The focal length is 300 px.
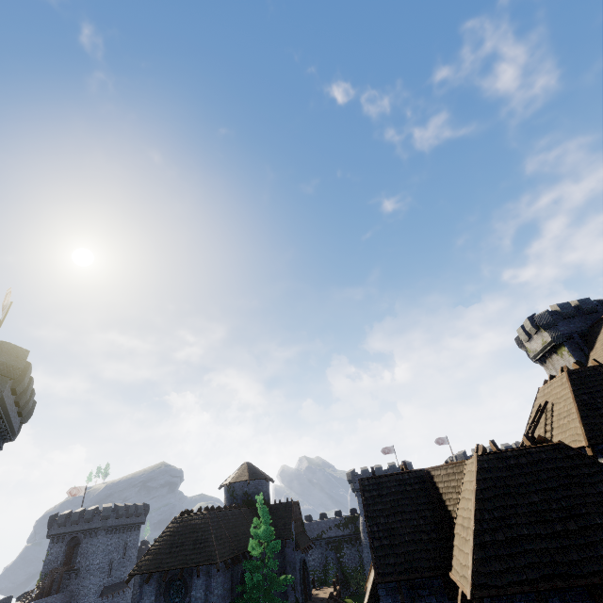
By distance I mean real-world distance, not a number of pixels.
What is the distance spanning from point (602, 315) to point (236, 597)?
44918mm

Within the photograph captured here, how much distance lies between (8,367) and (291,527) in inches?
1165

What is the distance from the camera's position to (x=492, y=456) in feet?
35.8

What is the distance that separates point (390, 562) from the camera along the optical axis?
35.8 feet

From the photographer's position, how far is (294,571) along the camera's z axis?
1180 inches

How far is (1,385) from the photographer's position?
17156mm

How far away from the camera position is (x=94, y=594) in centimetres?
4566

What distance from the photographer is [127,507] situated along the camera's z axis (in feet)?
179

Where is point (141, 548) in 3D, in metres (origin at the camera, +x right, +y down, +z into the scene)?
(-31.04, 48.07, 58.59)

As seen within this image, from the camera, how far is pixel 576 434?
478 inches

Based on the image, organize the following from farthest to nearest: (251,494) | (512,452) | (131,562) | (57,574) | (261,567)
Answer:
(131,562), (57,574), (251,494), (261,567), (512,452)

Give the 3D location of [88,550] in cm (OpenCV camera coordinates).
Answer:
(-3413, 3986, 4822)

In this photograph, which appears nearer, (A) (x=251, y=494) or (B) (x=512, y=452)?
(B) (x=512, y=452)

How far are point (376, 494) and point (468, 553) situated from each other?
4.70 m

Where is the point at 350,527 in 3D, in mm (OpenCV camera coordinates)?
(8625, 40112, 53594)

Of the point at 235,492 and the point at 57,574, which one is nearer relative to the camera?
the point at 235,492

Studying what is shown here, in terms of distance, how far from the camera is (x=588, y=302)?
1332 inches

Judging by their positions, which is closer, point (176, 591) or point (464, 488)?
point (464, 488)

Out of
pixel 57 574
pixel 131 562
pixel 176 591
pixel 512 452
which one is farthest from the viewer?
pixel 131 562

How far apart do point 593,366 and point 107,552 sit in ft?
226

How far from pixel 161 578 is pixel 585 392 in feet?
97.1

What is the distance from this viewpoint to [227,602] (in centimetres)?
2253

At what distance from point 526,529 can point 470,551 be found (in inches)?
69.7
